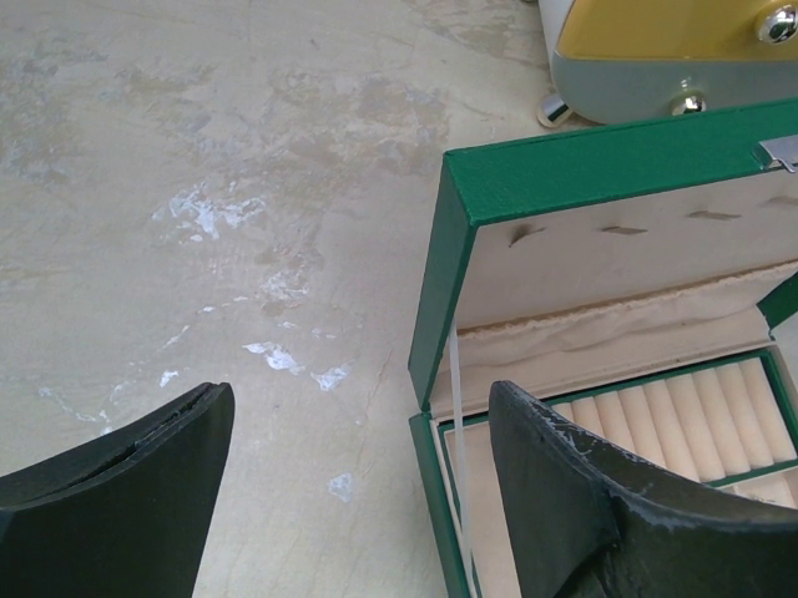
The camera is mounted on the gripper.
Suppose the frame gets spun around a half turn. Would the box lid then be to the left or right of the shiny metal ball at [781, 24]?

right

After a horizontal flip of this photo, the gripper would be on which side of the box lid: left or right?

right

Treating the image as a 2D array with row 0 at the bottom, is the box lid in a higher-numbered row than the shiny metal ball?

no

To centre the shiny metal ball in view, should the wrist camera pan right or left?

right

